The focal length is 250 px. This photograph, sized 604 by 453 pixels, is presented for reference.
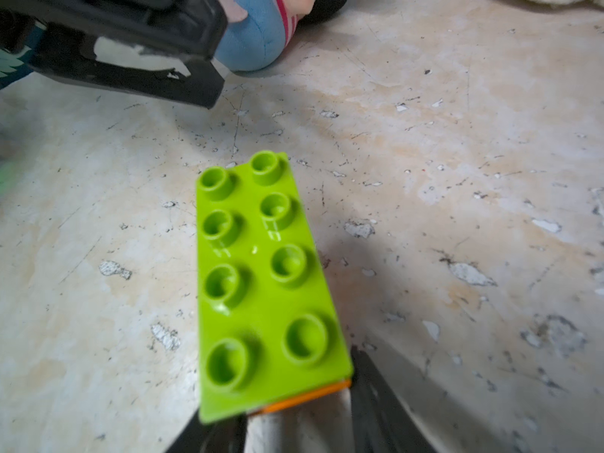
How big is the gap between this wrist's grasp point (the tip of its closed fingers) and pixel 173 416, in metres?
0.06

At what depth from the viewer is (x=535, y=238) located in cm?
12.4

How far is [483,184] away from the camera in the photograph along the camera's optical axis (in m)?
0.14

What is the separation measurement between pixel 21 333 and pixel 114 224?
0.240 feet

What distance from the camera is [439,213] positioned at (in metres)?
0.14

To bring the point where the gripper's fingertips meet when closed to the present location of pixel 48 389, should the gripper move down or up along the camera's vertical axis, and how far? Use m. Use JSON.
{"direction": "down", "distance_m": 0.027}

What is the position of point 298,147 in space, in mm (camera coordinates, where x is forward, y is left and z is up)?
(181, 3, 53)

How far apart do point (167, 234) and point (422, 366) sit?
0.501 ft

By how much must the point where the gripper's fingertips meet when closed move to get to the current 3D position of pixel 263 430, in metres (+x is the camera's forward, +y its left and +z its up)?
(0.006, 0.012, -0.027)

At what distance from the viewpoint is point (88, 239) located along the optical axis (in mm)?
168

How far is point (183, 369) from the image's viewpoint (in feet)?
0.39

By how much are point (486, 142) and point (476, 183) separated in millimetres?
31

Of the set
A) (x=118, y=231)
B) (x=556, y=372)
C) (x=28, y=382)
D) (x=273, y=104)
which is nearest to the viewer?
(x=556, y=372)

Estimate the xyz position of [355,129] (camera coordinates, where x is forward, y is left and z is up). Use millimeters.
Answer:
(181, -37, 64)

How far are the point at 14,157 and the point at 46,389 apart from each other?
0.24 meters

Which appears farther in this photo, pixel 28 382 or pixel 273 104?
pixel 273 104

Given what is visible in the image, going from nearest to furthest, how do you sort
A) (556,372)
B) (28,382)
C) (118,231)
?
(556,372)
(28,382)
(118,231)

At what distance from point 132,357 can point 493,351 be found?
161 millimetres

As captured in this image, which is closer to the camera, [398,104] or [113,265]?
[113,265]

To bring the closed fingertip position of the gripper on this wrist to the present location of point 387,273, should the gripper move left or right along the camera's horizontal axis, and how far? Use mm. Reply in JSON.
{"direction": "right", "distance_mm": 45}

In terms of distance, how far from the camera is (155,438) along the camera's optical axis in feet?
0.35

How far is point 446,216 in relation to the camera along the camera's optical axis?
13.7cm

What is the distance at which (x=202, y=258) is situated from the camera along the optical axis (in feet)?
0.22

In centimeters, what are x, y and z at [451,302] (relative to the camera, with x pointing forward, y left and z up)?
(11.6, -6.5, -3.1)

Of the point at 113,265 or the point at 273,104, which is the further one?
the point at 273,104

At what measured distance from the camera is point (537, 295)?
0.11m

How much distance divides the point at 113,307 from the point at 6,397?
59 mm
